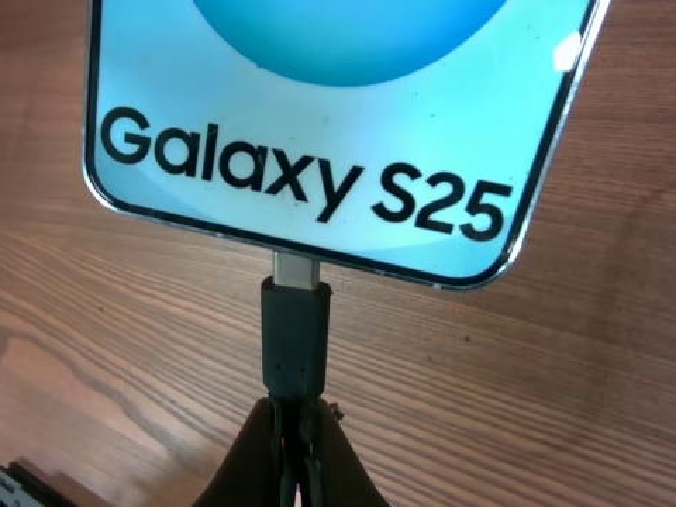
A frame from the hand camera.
Given the spot at <218, 207> and the spot at <176, 313>, return the one farther from the camera. spot at <176, 313>
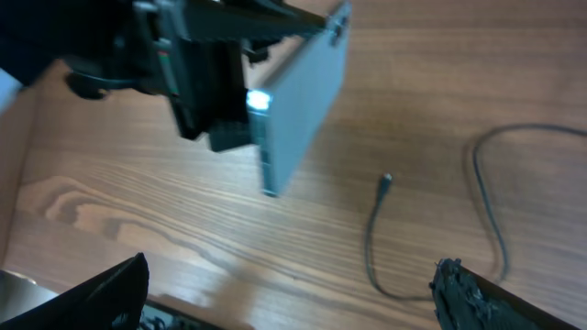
Given the spot at <119, 179> and the spot at <535, 237>, return the one farther from the camera. spot at <119, 179>
